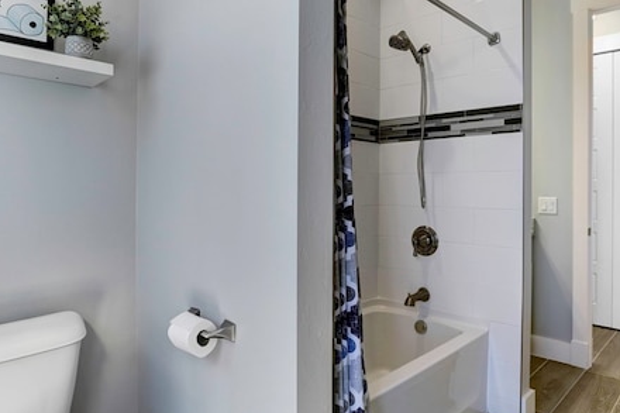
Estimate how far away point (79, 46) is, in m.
1.335
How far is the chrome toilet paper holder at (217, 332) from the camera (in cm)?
116.6
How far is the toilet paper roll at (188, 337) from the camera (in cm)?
117.2
